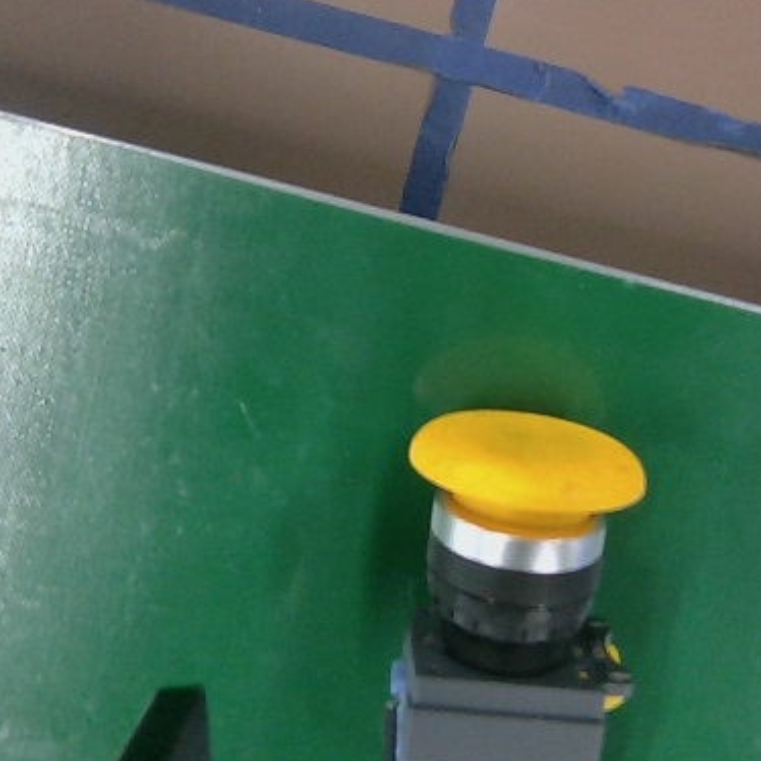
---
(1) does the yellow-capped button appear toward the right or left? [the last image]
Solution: right
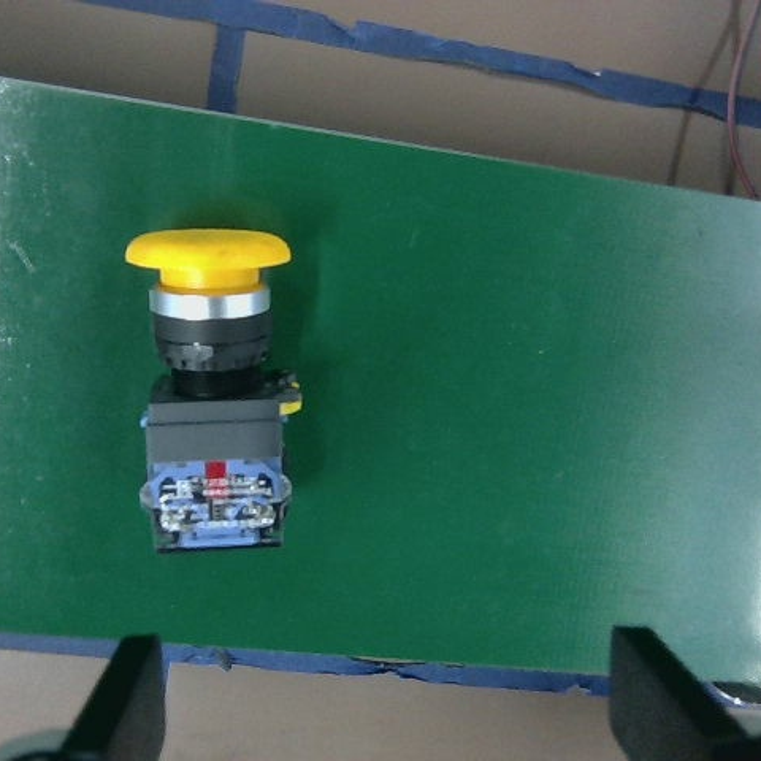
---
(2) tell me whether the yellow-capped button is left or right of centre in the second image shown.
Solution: left
